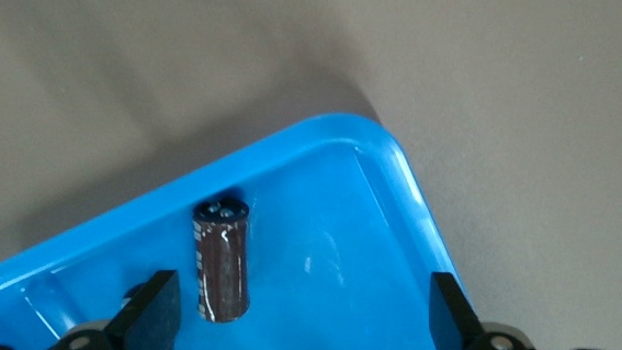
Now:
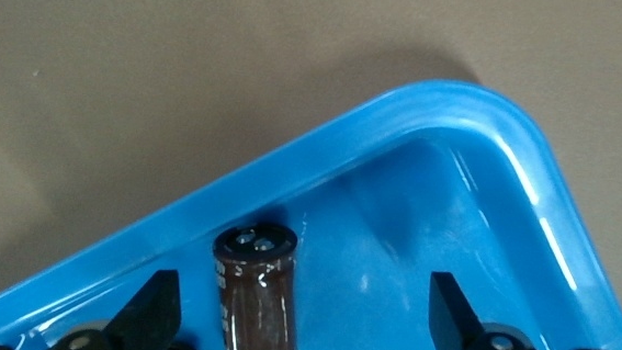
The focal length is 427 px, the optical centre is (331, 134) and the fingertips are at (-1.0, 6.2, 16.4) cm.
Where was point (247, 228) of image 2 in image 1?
[215, 202]
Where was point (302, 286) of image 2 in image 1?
[252, 241]
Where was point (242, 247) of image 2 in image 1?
[212, 214]
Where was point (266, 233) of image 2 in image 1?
[227, 205]
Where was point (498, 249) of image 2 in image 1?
[386, 222]
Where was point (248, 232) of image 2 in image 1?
[215, 204]
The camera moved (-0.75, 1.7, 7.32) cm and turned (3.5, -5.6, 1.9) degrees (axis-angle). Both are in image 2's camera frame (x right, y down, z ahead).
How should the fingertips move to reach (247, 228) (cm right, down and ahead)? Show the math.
Match in image 1: (215, 202)
Lens distortion: small, but the parallax is too slight for a reliable depth
Depth ≈ 15.5 cm
Right of the camera = (x - centre x) * depth / focal length = (247 - 331) * 15.5 / 427 = -3.0 cm
Down from the camera = (y - centre y) * depth / focal length = (228 - 134) * 15.5 / 427 = 3.4 cm
Offset = (right, down, depth) - fingertips = (-3.0, 3.4, 15.5) - (-1.0, 6.2, 16.4) = (-2.0, -2.8, -0.9) cm
If I closed now, would that point be between the fingertips? no
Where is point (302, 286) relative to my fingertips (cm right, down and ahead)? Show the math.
Match in image 1: (252, 241)
Lens distortion: small
With the camera's turn undone = (252, 241) rotated by (-3.5, 5.6, -1.9) degrees = (298, 270)
Disparity in y = 270 - 286 = -16 px
Pixels from centre = 270 - 134 = 136 px
Depth = (focal length * move down - pixels from centre * move ahead) / disparity = (427 * 1.7 - 136 * 7.32) / (-16) = (725.9 - 995.52) / (-16) = -269.62 / (-16) = 16.9 cm
Right of the camera = (x - centre x) * depth / focal length = (302 - 331) * 16.9 / 427 = -1.1 cm
Down from the camera = (y - centre y) * depth / focal length = (286 - 134) * 16.9 / 427 = 6.0 cm
Offset = (right, down, depth) - fingertips = (-1.1, 6.0, 16.9) - (-1.0, 6.2, 16.4) = (-0.1, -0.2, 0.5) cm
If I closed now, would that point be between the fingertips? yes
